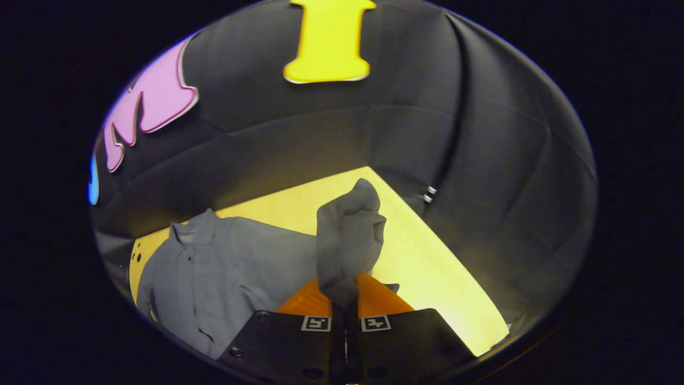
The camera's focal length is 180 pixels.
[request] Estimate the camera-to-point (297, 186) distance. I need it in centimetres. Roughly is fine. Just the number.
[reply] 50
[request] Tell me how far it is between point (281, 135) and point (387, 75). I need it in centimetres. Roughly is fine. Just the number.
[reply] 29
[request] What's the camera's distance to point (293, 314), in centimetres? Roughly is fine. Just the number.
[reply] 7
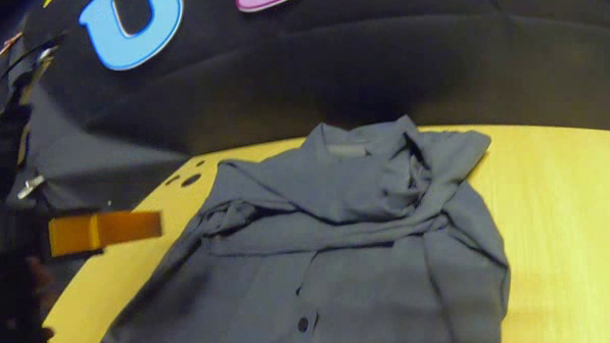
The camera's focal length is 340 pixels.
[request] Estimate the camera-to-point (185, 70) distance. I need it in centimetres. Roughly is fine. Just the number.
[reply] 62
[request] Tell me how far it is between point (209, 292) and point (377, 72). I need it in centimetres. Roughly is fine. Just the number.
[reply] 45
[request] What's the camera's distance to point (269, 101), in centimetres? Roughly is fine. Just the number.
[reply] 65
